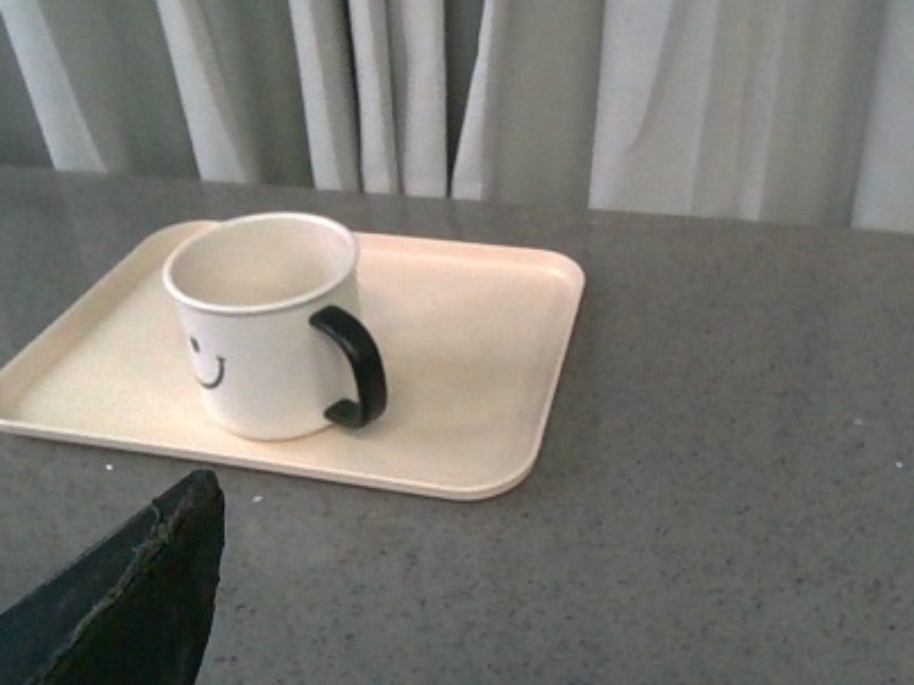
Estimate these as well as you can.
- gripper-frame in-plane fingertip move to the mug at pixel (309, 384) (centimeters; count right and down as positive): [-11.4, 18.7]
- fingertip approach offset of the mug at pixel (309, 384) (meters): 0.284
